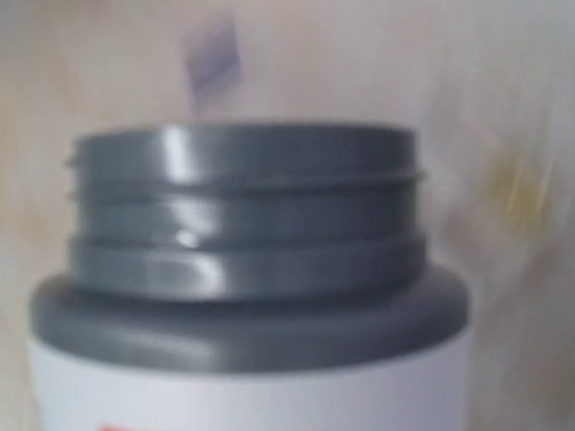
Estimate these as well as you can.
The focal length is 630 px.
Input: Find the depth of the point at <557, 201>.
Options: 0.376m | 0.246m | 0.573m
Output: 0.246m
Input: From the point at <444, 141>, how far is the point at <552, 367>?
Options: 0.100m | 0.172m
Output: 0.100m
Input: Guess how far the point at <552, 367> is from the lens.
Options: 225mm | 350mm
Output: 225mm
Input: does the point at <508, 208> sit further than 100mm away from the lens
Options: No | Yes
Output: Yes
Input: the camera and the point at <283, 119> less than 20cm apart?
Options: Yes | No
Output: No
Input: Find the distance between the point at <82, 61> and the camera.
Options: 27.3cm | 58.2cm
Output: 27.3cm
